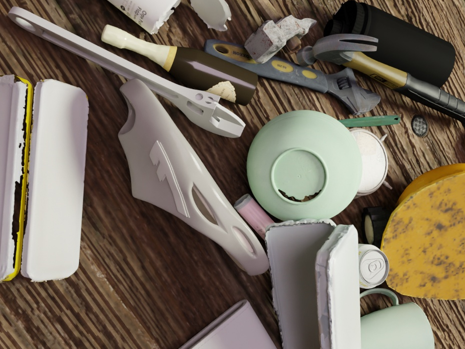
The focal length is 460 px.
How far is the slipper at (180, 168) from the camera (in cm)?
51.9
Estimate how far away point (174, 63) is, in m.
0.535
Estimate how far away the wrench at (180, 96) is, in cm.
52.7
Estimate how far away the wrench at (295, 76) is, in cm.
64.4
